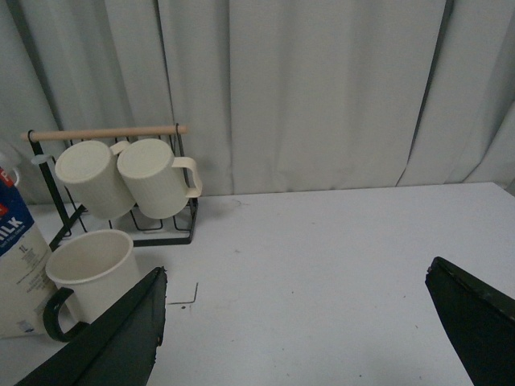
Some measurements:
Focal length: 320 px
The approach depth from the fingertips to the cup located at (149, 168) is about 31.0 cm.
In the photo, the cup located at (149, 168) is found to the left of the gripper.
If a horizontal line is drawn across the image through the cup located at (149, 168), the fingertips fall below it.
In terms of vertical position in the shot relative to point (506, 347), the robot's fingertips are further up.
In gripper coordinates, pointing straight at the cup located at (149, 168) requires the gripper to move down.
